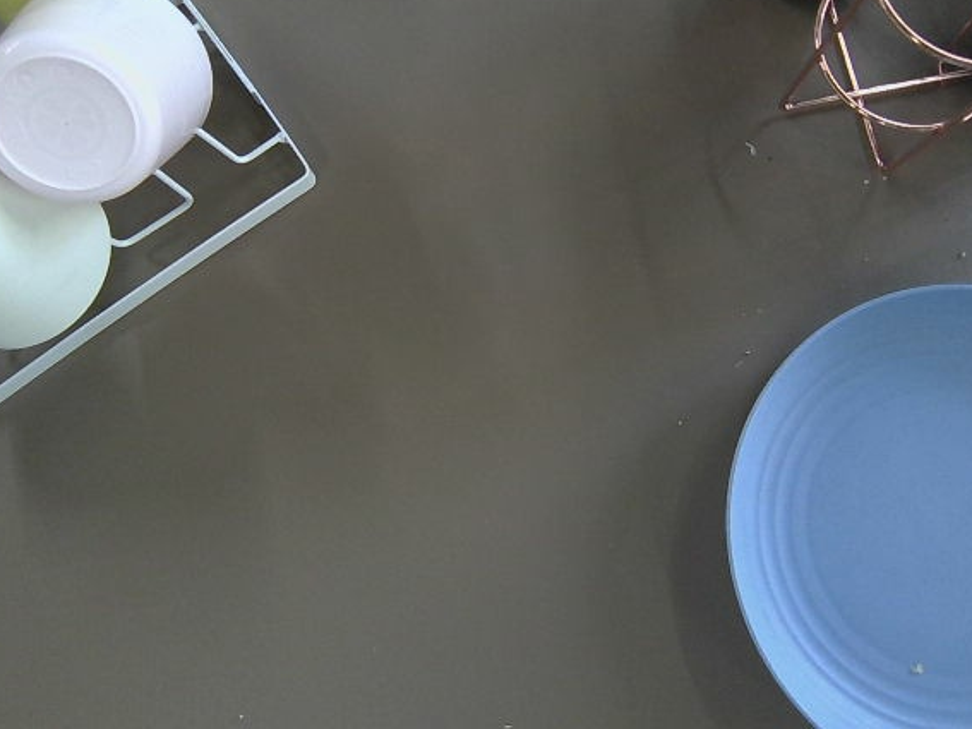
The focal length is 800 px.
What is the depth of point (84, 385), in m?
0.401
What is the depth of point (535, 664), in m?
0.375
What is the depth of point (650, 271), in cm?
40.4
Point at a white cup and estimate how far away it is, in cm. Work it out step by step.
Position in the image: (93, 86)
Edge pixels: (16, 16), (161, 161)
Apparent size = sqrt((161 - 16)^2 + (161 - 16)^2) = 205 px
Actual size: about 6.7 cm
Depth = focal length * actual size / apparent size = 800 * 6.7 / 205 = 26.1 cm
